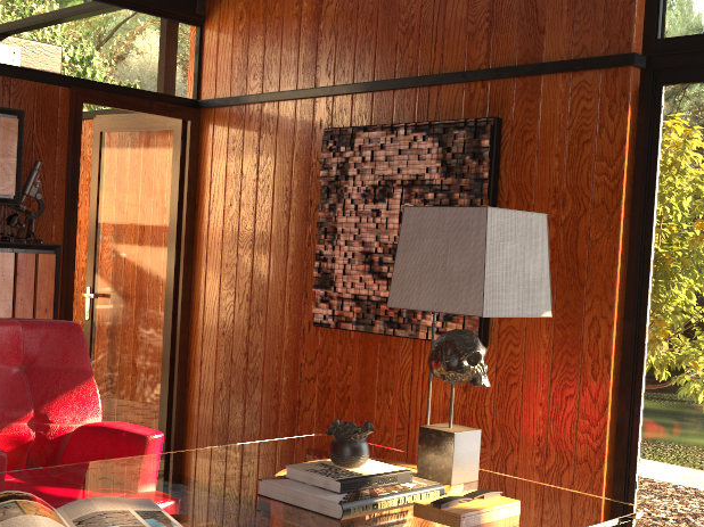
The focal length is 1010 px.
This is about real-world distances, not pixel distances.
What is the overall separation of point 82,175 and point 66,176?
132cm

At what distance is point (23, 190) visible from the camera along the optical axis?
4.22 m

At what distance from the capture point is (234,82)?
16.3 ft

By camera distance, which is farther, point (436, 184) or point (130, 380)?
point (130, 380)

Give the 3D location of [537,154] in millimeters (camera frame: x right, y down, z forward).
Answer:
(681, -402, 3760)

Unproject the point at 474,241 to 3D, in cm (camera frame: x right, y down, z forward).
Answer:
(31, -5, 254)

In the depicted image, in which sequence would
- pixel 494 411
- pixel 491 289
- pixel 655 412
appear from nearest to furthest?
1. pixel 491 289
2. pixel 655 412
3. pixel 494 411

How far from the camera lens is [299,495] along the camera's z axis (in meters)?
2.33

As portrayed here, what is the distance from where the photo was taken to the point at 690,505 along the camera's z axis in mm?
3390

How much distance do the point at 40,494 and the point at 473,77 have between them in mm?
2386

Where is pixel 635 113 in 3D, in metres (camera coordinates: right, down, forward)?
(0.98, -0.52, 3.55)

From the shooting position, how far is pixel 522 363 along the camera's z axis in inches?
148

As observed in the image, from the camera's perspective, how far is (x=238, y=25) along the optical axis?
4.94 meters

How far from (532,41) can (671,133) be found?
64 cm

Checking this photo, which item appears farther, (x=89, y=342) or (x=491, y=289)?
(x=89, y=342)

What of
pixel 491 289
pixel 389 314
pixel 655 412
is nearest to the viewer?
pixel 491 289

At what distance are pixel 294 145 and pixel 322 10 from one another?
61 cm

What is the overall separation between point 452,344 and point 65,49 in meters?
2.74

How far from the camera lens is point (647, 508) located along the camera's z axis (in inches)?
137

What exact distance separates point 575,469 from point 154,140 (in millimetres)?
2815

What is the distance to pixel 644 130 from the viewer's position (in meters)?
3.54

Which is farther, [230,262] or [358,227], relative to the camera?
[230,262]

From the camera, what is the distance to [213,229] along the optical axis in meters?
5.03
